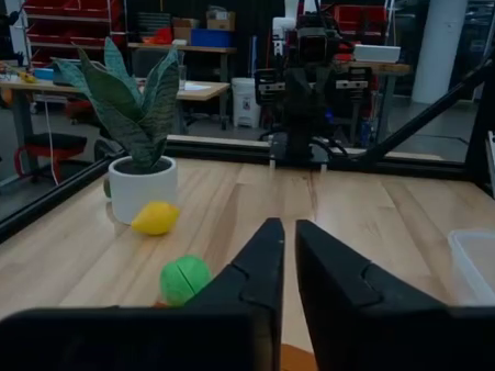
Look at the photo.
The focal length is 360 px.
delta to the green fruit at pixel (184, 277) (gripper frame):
Left: 77 mm, down: 143 mm, forward: 179 mm
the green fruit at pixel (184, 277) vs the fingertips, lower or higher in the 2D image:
Lower
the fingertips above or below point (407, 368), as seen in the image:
Above
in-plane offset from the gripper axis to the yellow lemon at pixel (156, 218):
Left: 140 mm, down: 150 mm
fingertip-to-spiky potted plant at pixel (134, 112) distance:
385 mm
